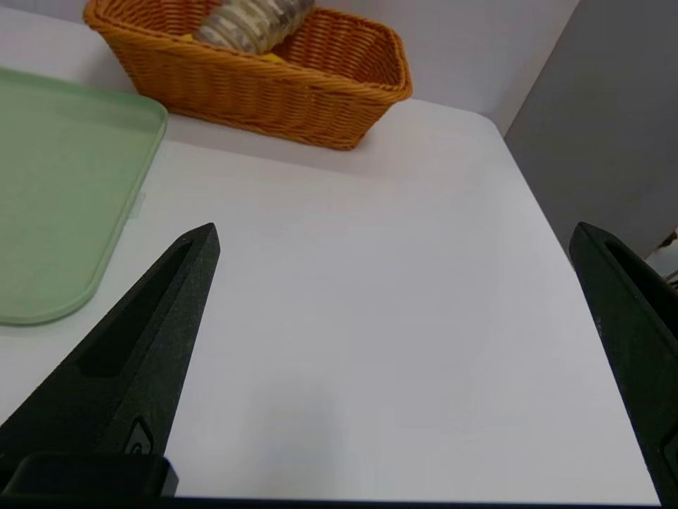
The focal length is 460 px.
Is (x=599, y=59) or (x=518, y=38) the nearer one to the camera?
(x=518, y=38)

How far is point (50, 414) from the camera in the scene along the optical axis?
66mm

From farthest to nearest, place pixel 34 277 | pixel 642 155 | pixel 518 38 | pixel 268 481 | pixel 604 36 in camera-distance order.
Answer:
pixel 642 155
pixel 604 36
pixel 518 38
pixel 34 277
pixel 268 481

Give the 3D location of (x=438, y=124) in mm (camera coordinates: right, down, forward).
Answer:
(130, -169, 595)

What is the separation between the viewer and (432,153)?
0.54 meters

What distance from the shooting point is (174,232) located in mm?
353

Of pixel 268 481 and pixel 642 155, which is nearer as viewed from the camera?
pixel 268 481

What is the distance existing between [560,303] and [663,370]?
0.35 meters

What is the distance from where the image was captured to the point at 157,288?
0.309ft

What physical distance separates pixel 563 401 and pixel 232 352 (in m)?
0.24

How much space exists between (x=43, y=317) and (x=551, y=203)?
2.821ft

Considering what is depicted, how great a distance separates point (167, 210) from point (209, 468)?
0.677 feet

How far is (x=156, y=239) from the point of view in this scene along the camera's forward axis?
0.34m

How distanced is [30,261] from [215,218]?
12.8cm

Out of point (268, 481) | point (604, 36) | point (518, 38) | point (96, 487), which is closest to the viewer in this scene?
point (96, 487)

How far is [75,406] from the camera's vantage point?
0.07 metres

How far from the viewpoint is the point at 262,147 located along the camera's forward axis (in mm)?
460

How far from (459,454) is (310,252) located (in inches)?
7.26

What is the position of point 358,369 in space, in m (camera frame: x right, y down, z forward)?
(0.013, 0.077, 0.305)

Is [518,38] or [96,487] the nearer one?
[96,487]

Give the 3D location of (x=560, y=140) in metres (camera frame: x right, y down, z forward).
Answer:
(0.392, -0.202, 0.798)

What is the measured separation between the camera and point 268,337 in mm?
307

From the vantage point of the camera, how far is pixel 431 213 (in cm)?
45.1
